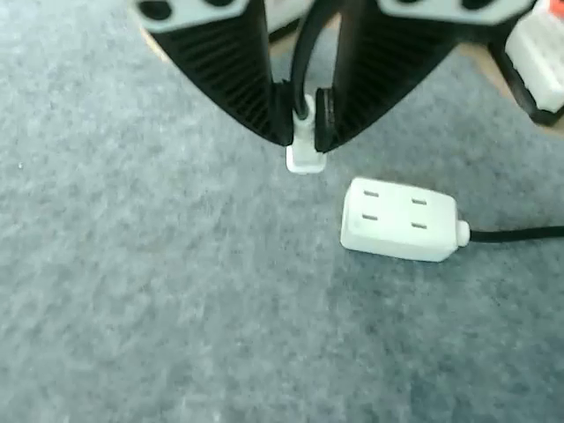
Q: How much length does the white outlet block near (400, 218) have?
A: 5.8 centimeters.
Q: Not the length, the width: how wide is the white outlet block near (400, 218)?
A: 3.4 centimeters.
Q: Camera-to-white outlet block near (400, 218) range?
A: 17.9 centimeters.
